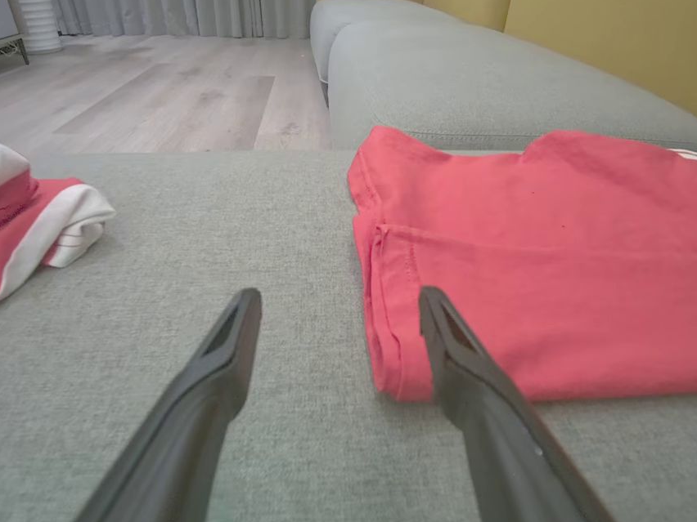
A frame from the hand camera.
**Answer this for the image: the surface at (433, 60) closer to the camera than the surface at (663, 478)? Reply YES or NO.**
NO

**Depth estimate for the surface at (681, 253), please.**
20.9 cm

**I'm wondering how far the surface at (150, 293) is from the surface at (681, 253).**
27.0 cm

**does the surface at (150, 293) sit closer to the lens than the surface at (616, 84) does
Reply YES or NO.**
YES

